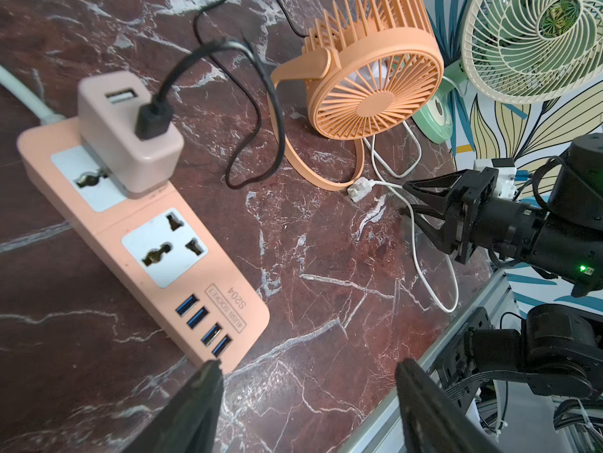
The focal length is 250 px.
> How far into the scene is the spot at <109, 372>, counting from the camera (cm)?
14.4 cm.
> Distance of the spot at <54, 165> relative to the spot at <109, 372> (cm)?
10.7 cm.
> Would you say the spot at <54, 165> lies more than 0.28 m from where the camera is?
No.
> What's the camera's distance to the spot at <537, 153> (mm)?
519 mm.
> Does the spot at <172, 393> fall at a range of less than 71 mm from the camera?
No.
